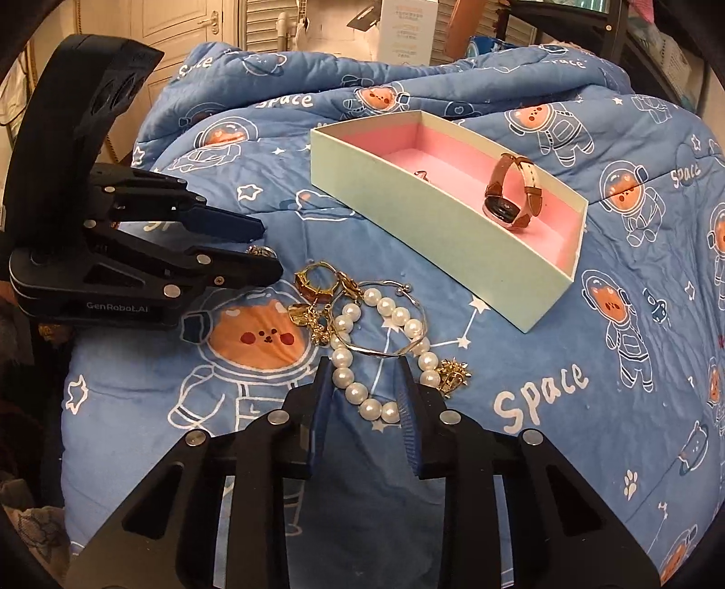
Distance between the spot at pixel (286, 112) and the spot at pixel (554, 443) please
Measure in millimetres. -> Straight line: 385 millimetres.
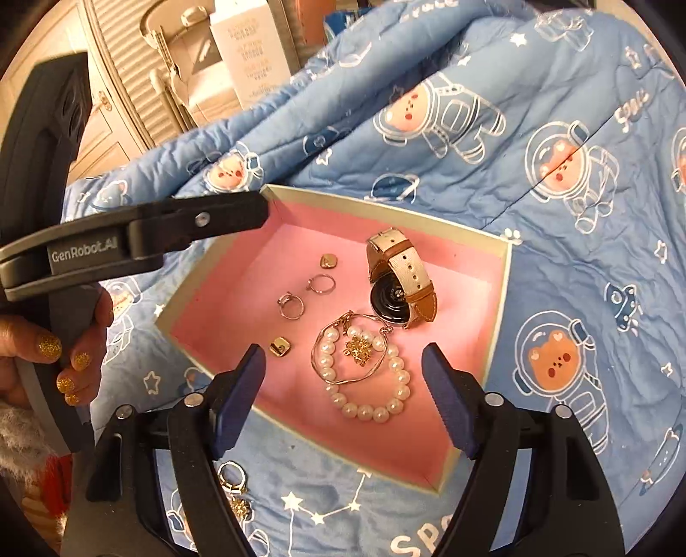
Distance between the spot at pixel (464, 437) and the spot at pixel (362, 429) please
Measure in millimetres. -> Straight line: 91 millimetres.
